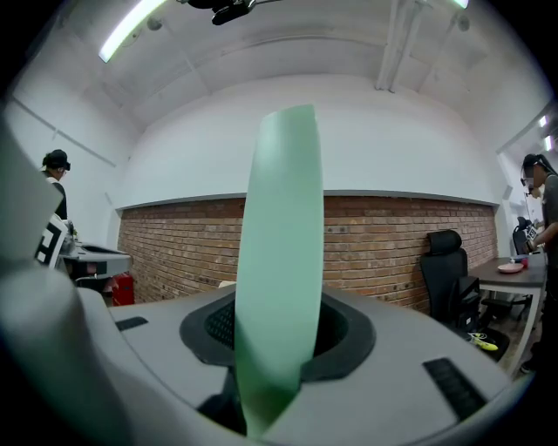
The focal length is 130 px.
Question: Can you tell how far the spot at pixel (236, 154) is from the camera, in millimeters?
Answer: 895 mm.

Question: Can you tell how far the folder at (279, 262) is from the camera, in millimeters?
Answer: 76 mm.

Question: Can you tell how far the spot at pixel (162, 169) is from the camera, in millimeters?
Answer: 1042 mm.

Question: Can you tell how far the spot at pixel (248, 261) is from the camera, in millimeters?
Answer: 82 mm.

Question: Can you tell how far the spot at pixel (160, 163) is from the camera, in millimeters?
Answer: 1073 mm.

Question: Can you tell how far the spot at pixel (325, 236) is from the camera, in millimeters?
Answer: 824 mm.

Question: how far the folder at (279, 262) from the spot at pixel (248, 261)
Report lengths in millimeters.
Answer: Looks like 20 mm.

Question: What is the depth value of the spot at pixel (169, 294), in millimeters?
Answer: About 910 mm from the camera.

